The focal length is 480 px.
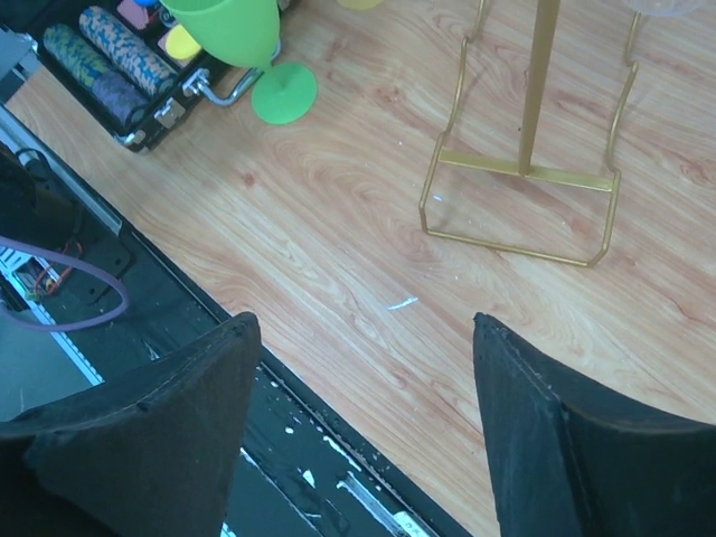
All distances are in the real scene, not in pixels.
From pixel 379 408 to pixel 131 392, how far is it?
351 mm

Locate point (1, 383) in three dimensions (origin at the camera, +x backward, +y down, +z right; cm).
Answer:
(-51.4, 11.9, -37.1)

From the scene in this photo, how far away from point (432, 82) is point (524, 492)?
0.457m

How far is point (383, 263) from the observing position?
44.9cm

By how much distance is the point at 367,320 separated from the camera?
1.443 ft

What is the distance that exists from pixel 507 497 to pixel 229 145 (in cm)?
48.6

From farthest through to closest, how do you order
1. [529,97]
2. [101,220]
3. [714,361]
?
[101,220], [714,361], [529,97]

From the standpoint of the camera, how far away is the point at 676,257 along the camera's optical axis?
38.9 cm

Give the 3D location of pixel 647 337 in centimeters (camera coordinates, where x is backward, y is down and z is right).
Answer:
(-38.1, 5.6, 23.7)

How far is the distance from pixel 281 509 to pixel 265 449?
52 millimetres

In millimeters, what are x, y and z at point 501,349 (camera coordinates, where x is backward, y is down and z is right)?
(-108, 18, 33)

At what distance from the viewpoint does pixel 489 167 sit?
0.399 m

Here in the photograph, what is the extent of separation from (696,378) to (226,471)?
0.388 metres

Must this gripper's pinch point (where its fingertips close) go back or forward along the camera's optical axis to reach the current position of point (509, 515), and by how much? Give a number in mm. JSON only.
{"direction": "back", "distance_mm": 48}

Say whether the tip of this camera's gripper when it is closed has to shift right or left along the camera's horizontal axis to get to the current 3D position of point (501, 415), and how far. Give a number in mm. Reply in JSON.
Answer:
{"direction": "right", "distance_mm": 31}

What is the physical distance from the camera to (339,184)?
479mm

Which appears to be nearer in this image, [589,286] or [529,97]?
[529,97]

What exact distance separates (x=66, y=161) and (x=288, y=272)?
12.40 inches

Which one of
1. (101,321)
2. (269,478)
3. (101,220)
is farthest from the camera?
(101,220)

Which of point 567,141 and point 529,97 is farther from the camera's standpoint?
point 567,141

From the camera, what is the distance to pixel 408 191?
0.460 metres

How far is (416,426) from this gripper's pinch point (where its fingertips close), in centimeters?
28.8

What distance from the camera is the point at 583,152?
429 millimetres

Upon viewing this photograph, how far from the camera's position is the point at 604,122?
0.431 metres

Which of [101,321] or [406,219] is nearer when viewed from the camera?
[406,219]

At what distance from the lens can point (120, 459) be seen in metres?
0.076

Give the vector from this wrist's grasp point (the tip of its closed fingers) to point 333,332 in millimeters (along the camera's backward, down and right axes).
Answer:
(-295, 42, -23)
